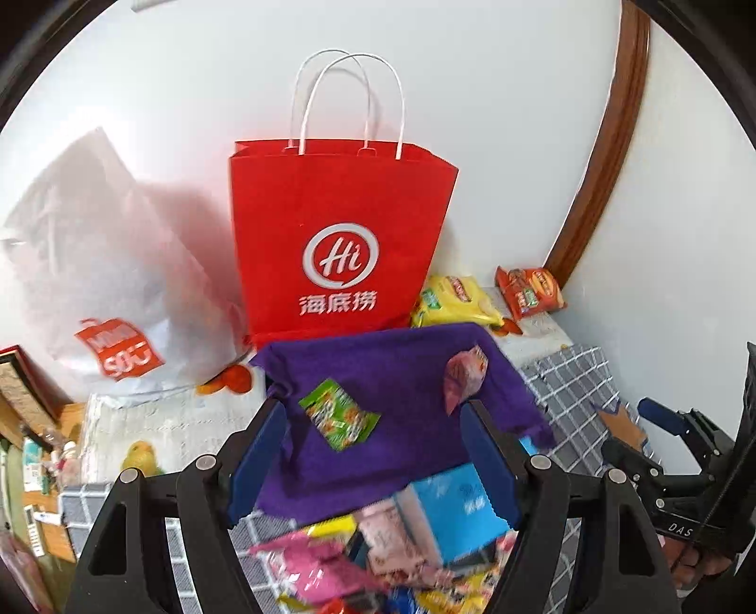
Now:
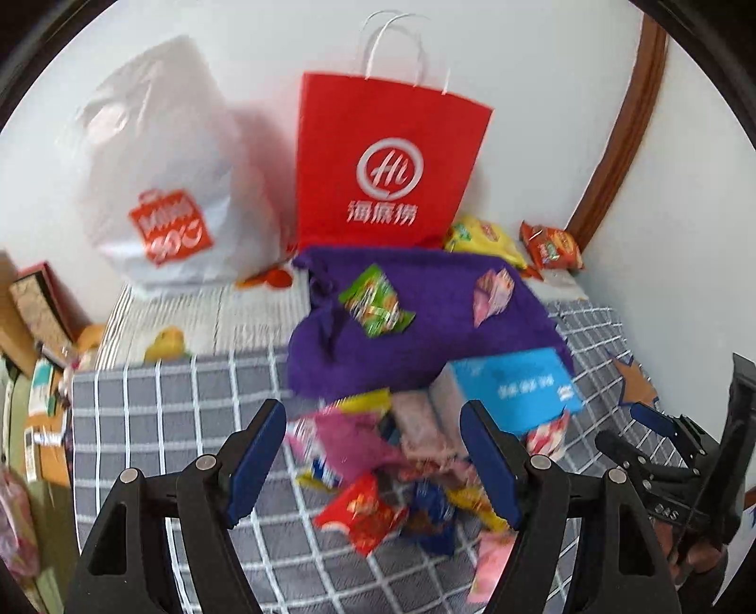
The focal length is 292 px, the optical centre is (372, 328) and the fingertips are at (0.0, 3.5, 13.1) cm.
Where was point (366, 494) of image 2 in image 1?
[337, 611]
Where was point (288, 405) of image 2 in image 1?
[260, 525]
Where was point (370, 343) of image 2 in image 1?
[334, 456]
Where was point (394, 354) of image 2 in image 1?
[360, 464]
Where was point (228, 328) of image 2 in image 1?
[195, 439]
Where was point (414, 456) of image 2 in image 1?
[383, 570]
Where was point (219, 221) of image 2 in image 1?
[164, 343]
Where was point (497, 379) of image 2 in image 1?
[464, 494]
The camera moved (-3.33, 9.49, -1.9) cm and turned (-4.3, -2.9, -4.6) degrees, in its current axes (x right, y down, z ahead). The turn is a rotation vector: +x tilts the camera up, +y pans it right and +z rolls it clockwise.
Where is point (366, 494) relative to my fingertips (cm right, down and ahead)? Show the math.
Same point in image 1: (337, 611)
Lens distortion: too large to triangulate
Depth by eye: about 18.2 cm
Right of the camera: about -0.4 cm
Down from the camera: about 11.7 cm
Offset = (right, down, depth) - fingertips = (-0.4, 11.7, 18.2) - (0.0, 3.5, 13.1) = (-0.4, 8.2, 5.1) cm
Would the fingertips close on that exact spot? no
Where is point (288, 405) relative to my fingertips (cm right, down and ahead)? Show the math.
Same point in image 1: (260, 525)
Lens distortion: too large to triangulate
Depth by eye: about 26.4 cm
Right of the camera: about -8.0 cm
Down from the camera: about 7.4 cm
Offset = (right, down, depth) - fingertips = (-8.0, 7.4, 26.4) - (0.0, 3.5, 13.1) = (-8.0, 3.9, 13.3) cm
Would the fingertips close on that exact spot? no
